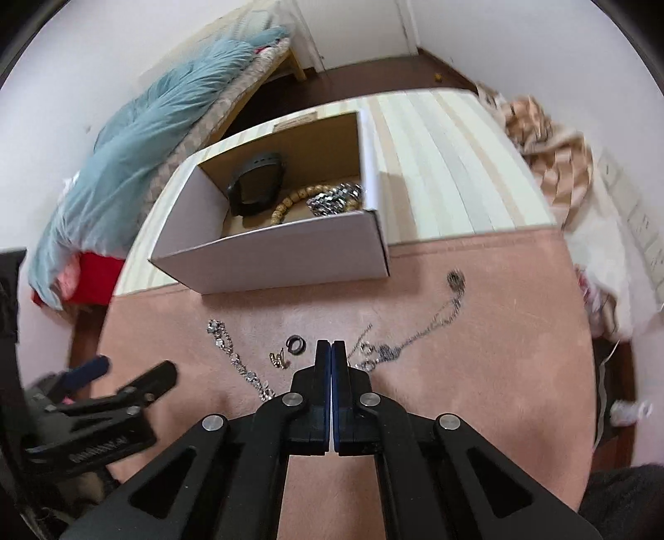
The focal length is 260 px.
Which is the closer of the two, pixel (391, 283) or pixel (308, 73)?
Pixel (391, 283).
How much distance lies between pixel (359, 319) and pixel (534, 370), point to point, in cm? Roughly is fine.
13 cm.
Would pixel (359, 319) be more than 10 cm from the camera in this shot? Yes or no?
Yes.
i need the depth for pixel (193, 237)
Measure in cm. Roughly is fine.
22 cm.
